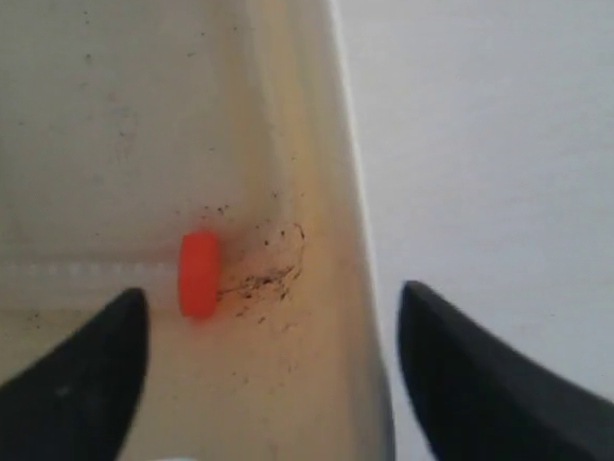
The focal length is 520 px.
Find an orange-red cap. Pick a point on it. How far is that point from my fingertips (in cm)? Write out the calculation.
Where the fingertips would meet: at (270, 321), depth ≈ 12.0 cm
Orange-red cap: at (199, 273), depth ≈ 22.2 cm
Ahead = object depth − fingertip depth = 22.2 − 12.0 = 10.2 cm
Right of the fingertips ≈ -3.1 cm
Down from the fingertips ≈ 0.7 cm
Straight-line distance = √(ahead² + right² + down²) = √(10.2² + (-3.1)² + 0.7²) = 10.7 cm
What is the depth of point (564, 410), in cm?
6.9
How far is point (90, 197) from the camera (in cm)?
22.1
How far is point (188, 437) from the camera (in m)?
0.25
